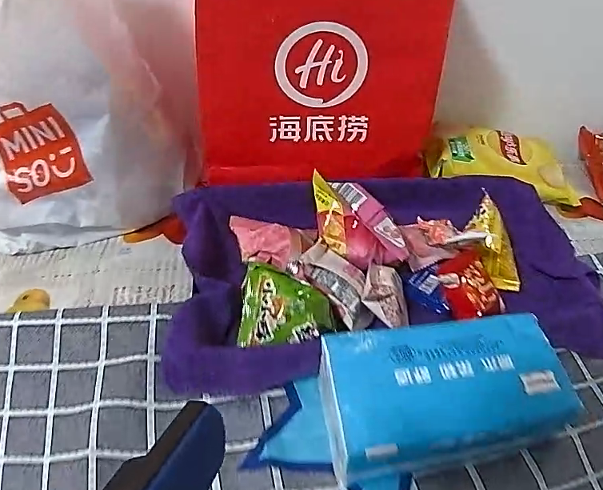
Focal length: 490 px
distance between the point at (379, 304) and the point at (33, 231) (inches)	13.9
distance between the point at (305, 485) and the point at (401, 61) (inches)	14.1
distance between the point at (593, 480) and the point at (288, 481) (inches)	8.3
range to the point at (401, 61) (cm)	42.3
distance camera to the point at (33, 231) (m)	0.452
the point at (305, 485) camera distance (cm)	28.6
